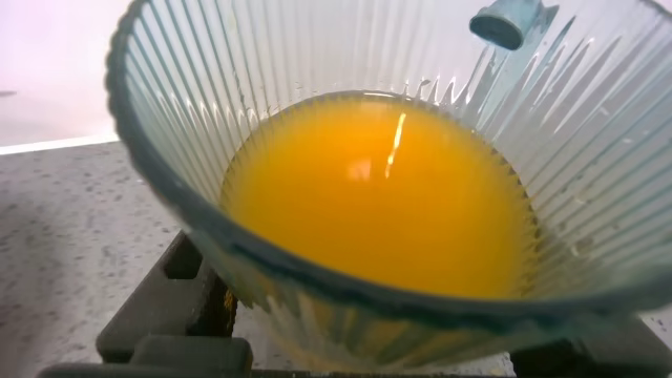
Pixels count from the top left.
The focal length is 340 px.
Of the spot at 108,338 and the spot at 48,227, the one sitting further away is the spot at 48,227.
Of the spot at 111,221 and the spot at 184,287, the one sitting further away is the spot at 111,221.
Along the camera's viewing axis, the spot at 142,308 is 3 in out.
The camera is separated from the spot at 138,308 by 3 in.
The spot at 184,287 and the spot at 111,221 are 6 in apart.
